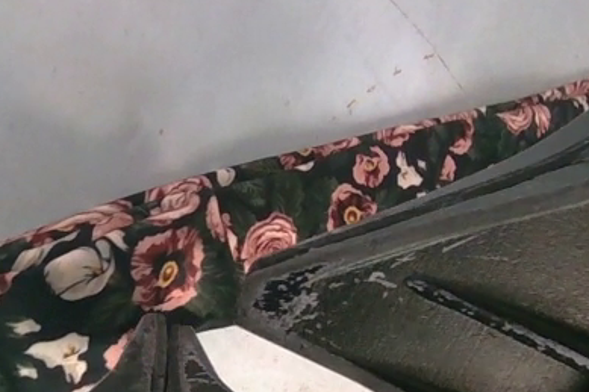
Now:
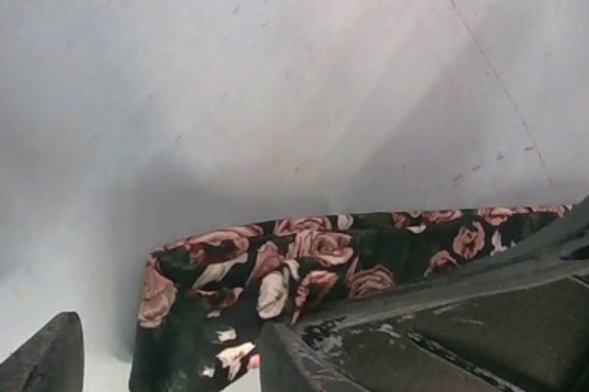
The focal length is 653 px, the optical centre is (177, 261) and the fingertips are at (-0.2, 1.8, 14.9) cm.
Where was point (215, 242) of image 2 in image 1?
[68, 228]
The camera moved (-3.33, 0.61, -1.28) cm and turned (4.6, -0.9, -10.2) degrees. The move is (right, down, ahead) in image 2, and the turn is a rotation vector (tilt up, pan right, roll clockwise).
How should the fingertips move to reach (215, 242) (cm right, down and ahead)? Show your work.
Match in image 1: (68, 228)
Lens distortion: small
Without the rotation = (68, 228) rotated by (-4.6, 0.9, 10.2) degrees = (82, 262)
Shift in x = 82 - 215 = -133 px
Pixels from centre = 82 - 177 = -95 px
Depth = (focal length × move right - pixels from centre × move ahead) / shift = (653 × (-3.33) - (-95) × (-1.28)) / (-133) = (-2174.49 - 121.6) / (-133) = -2296.09 / (-133) = 17.3 cm
Right of the camera = (x - centre x) × depth / focal length = (215 - 177) × 17.3 / 653 = 1.0 cm
Down from the camera = (y - centre y) × depth / focal length = (242 - 261) × 17.3 / 653 = -0.5 cm
From the fingertips = (right, down, depth) - fingertips = (1.0, -0.5, 17.3) - (-0.2, 1.8, 14.9) = (1.2, -2.3, 2.4) cm
Between the fingers? no
